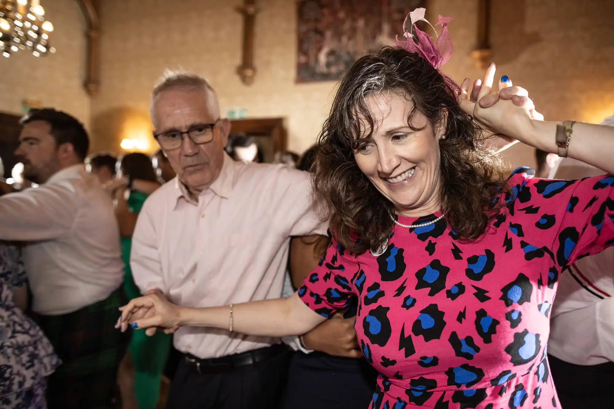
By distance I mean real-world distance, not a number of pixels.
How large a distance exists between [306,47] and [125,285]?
5.74 metres

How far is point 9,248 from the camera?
223cm

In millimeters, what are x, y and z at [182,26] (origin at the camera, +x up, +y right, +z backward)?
(3546, -2475, -8953)

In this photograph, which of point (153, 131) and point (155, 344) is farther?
point (155, 344)

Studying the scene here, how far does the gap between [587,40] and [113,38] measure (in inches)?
346

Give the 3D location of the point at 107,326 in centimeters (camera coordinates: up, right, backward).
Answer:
(-72, -117, -265)

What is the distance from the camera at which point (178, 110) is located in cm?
196

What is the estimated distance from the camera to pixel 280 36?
322 inches

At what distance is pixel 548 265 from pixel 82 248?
235cm

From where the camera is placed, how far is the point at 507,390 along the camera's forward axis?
110 centimetres

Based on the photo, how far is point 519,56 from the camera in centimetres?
671

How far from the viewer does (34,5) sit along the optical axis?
3520 mm

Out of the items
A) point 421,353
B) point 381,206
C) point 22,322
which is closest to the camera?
point 421,353

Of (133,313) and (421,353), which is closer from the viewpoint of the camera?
(421,353)

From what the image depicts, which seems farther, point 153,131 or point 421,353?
point 153,131

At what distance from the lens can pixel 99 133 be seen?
9.76 meters

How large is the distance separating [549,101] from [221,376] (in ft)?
21.2

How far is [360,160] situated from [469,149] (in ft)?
1.01

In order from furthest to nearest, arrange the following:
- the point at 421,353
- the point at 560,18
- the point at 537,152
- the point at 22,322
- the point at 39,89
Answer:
the point at 39,89 → the point at 560,18 → the point at 537,152 → the point at 22,322 → the point at 421,353

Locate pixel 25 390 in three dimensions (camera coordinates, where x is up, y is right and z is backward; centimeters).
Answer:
(-79, -120, -193)

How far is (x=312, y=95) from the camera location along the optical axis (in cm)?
796

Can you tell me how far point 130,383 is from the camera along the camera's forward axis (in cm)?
352

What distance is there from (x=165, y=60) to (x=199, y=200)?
801 centimetres
